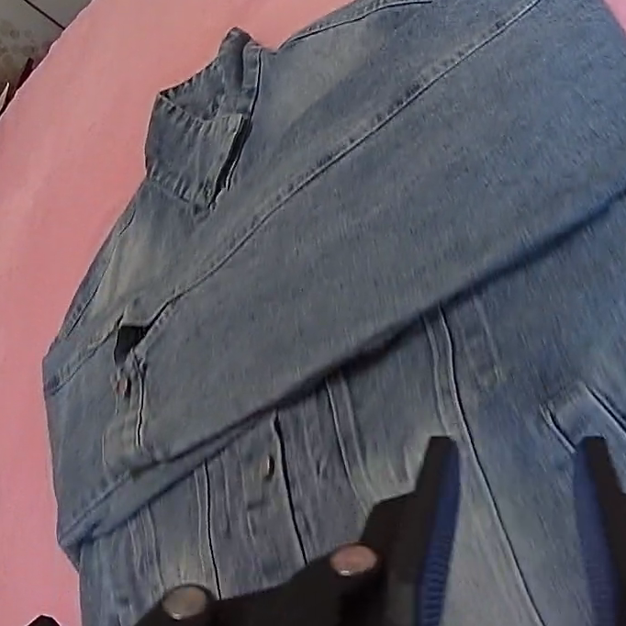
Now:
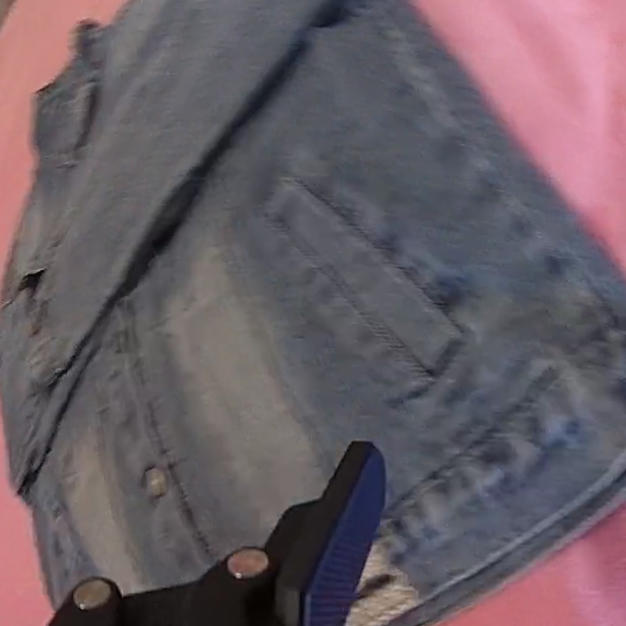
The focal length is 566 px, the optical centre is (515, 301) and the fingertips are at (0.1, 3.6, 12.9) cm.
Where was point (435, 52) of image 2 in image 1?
out of view
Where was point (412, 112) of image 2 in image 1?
out of view
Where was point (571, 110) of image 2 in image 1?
out of view
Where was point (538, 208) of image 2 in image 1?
out of view
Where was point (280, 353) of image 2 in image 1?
[534, 579]
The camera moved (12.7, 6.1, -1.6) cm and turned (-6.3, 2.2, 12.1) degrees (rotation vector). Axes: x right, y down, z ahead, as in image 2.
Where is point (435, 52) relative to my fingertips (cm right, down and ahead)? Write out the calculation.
Same point in image 1: out of view, so can't triangulate
Depth by eye ≈ 22.6 cm
Right of the camera ≈ -3.5 cm
Down from the camera ≈ -10.7 cm
From the fingertips = (right, down, depth) − fingertips = (-3.5, -10.7, 22.6) − (0.1, 3.6, 12.9) = (-3.6, -14.3, 9.7) cm
Would the fingertips close on that exact spot? no
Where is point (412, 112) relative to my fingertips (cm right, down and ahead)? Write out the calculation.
Same point in image 1: out of view, so can't triangulate
Depth by eye ≈ 22.4 cm
Right of the camera ≈ -4.3 cm
Down from the camera ≈ -7.9 cm
From the fingertips = (right, down, depth) − fingertips = (-4.3, -7.9, 22.4) − (0.1, 3.6, 12.9) = (-4.4, -11.5, 9.5) cm
Would the fingertips close on that exact spot? no
